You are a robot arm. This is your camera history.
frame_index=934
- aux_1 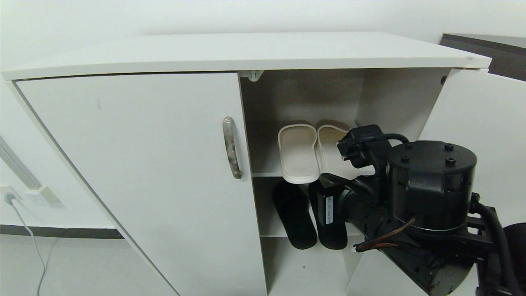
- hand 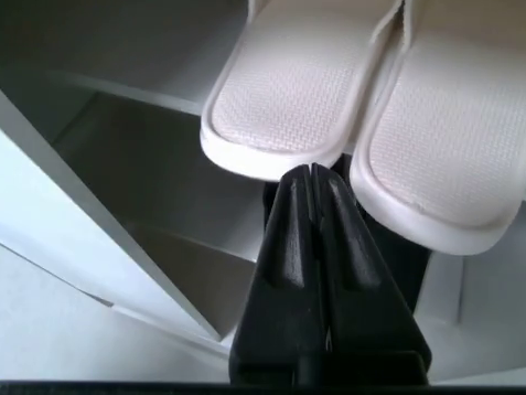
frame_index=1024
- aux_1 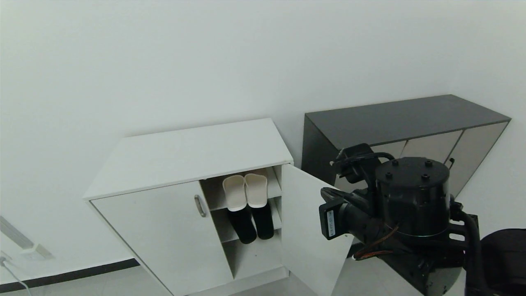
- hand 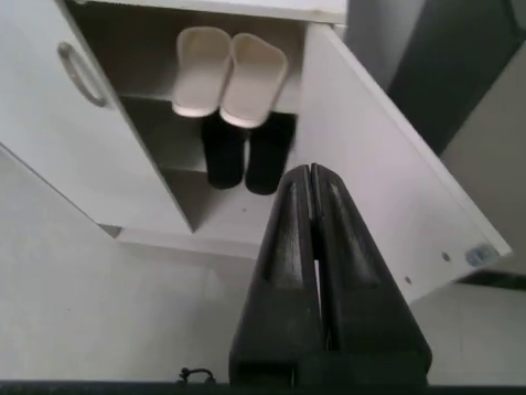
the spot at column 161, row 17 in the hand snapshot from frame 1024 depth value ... 71.4 centimetres
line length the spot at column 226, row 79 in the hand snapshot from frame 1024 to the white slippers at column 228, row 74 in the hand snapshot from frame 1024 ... 1.0 centimetres
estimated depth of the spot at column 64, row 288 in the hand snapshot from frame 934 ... 84.6 centimetres
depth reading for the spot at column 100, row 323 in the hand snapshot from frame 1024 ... 111.3 centimetres
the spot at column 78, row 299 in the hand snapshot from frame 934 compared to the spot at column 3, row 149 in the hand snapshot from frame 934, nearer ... The spot at column 3, row 149 in the hand snapshot from frame 934
